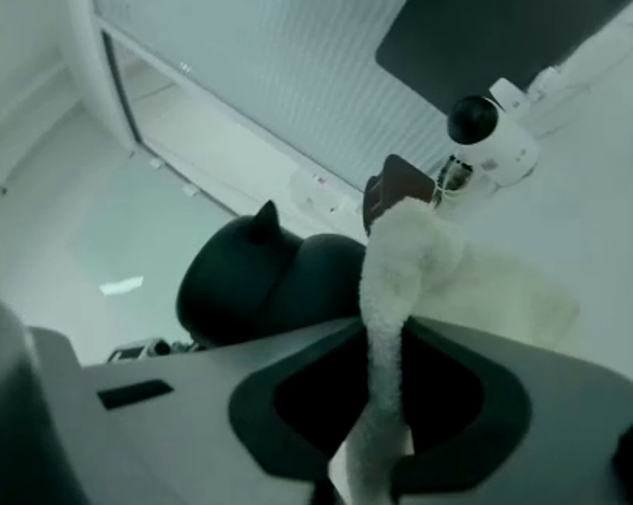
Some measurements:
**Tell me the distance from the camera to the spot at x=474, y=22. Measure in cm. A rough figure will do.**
18cm

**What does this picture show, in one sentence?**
It shows a gripper's view of a fluffy white cloth held at its jaws, with a rounded black object and a few other items in a pale room behind it.

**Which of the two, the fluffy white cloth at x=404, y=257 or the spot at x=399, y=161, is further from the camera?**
the spot at x=399, y=161

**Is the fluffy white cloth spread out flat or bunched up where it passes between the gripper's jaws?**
Bunched up

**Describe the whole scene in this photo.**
A wrist or gripper camera looks out over a pale, greenish-tinted room, with a fluffy white cloth running through the dark gripper at the bottom. Beyond it are a rounded black object with a pointed tip, a white cylinder with a dark round end, and a dark brown item near the cloth. A ribbed pale panel and a dark flat rectangle with rounded corners fill the upper part of the view.

